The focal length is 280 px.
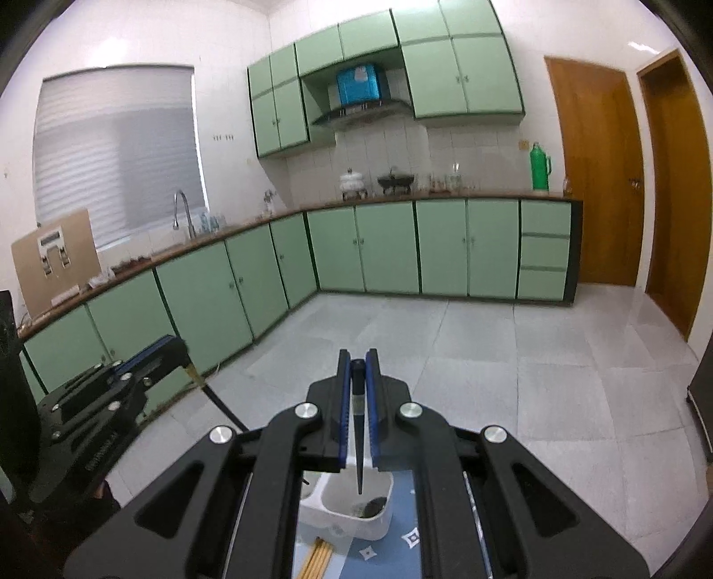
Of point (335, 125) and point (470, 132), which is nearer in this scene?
point (470, 132)

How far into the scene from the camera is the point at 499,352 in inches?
52.10

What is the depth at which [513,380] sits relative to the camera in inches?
43.57

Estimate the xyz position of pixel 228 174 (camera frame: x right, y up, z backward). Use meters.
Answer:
(-1.138, 1.030, -2.075)

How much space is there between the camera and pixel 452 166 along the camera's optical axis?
2.031 meters

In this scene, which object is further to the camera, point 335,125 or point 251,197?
point 251,197

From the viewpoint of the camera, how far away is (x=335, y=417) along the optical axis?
7.8cm

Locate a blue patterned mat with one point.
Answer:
(392, 548)

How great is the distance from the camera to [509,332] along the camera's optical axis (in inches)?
57.72

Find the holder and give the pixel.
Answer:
(352, 512)

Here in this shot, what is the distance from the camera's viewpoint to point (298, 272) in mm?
2210

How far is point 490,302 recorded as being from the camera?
185.0 centimetres

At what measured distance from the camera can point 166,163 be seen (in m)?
1.528

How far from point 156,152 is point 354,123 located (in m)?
1.678

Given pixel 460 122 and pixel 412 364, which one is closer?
pixel 412 364

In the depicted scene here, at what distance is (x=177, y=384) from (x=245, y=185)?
182.5cm

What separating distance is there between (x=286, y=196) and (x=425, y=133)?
1.568m

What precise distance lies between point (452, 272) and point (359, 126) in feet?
5.173

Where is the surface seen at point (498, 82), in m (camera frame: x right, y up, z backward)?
(0.937, 1.387, -1.229)
